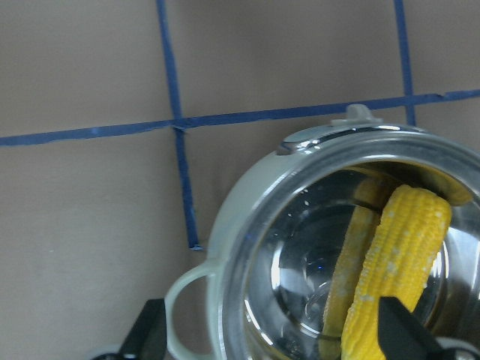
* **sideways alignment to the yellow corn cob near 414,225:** 12 centimeters right.
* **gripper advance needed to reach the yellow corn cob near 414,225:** 12 centimeters.
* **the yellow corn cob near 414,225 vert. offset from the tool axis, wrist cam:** 1 centimeter up.
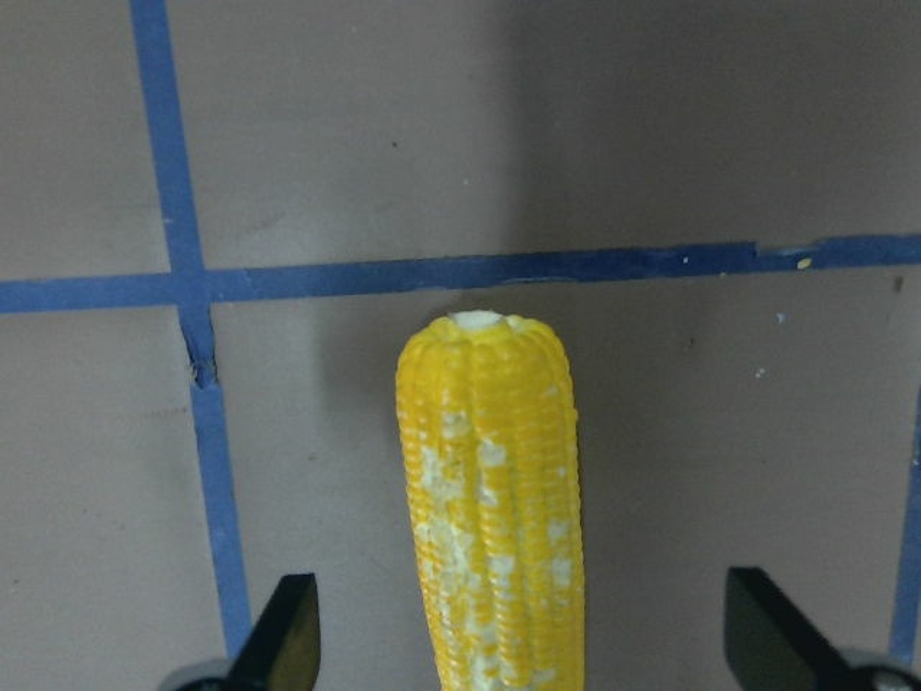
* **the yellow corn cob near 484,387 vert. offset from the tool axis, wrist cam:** 5 centimeters up.
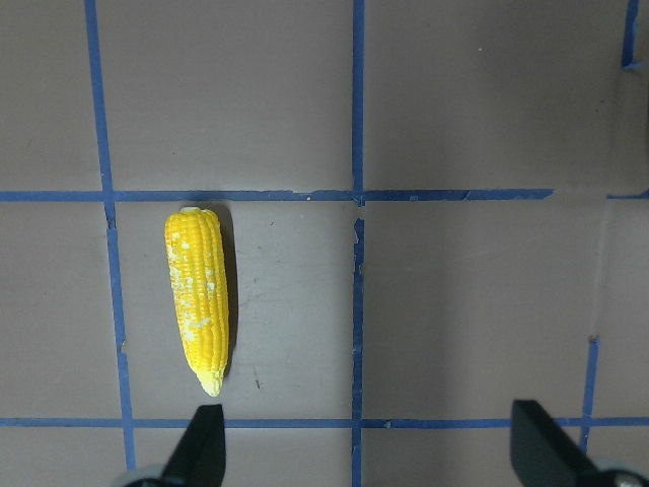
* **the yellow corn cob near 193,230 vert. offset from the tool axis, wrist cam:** 4 centimeters up.
